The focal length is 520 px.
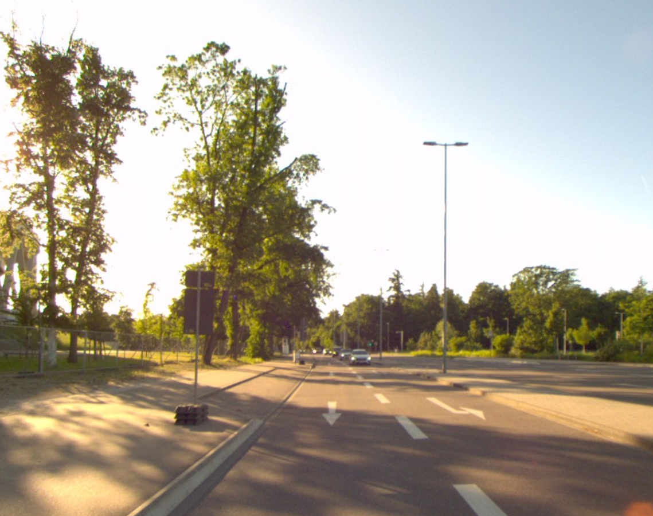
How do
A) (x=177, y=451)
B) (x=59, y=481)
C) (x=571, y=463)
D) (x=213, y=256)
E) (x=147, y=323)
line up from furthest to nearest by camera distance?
1. (x=147, y=323)
2. (x=213, y=256)
3. (x=177, y=451)
4. (x=571, y=463)
5. (x=59, y=481)

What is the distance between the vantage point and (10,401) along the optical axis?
13.3 metres

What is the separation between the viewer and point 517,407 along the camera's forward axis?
1222cm

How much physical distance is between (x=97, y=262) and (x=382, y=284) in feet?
103

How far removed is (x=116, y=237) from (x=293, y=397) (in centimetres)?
2005

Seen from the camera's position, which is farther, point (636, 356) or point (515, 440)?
point (636, 356)

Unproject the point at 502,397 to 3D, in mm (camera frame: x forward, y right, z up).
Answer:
(14125, 4977, -3915)

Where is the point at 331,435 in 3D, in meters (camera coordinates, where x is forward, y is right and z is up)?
(9.79, 0.10, -3.45)

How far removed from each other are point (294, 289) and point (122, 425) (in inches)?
2164

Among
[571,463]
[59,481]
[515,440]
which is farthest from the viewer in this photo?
[515,440]

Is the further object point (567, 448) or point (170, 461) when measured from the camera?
point (567, 448)

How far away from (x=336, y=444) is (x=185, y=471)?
10.5ft

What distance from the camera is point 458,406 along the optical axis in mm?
13410

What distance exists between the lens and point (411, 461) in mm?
7113

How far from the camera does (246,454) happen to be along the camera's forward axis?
8222 millimetres

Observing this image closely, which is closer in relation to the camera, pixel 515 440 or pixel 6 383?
pixel 515 440

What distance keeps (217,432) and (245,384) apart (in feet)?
42.4

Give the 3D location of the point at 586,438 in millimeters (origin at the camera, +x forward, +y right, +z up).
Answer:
(8360, 4440, -3042)

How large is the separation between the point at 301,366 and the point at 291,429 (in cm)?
3023

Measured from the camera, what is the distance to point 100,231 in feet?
109

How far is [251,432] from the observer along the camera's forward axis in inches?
384

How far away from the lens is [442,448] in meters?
8.00

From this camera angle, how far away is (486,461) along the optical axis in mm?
7005
